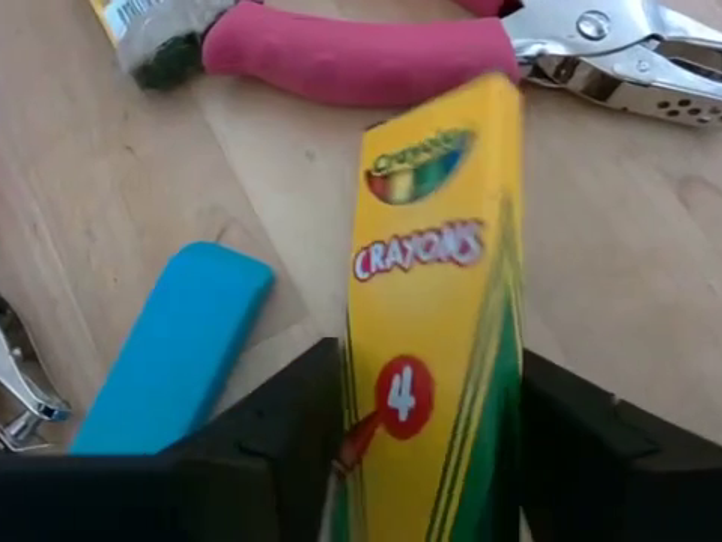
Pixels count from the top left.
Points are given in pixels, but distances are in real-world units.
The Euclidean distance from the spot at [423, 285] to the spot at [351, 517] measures 1.8 inches.
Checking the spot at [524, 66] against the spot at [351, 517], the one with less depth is the spot at [351, 517].
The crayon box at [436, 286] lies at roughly 3.5 inches from the camera.
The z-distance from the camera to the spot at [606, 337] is 4.2 inches.
